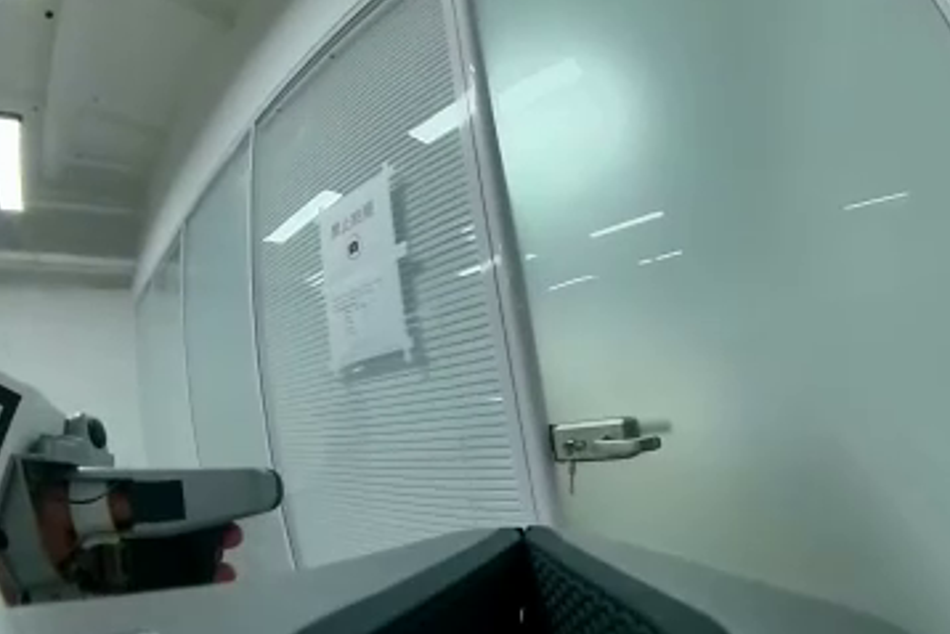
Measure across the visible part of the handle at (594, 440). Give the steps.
Real size ~ 21.0 cm
Edges: (550, 446), (663, 433)
Apparent size = sqrt((663 - 550)**2 + (446 - 433)**2) = 114 px
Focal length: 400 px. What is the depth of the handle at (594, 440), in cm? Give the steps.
Depth = focal length * real size / apparent size = 400 * 21.0 / 114 = 73.7 cm
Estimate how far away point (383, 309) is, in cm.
94.0
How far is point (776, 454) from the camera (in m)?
0.564
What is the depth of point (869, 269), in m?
0.493
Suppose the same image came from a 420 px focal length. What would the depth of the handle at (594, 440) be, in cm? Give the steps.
Depth = focal length * real size / apparent size = 420 * 21.0 / 114 = 77.4 cm
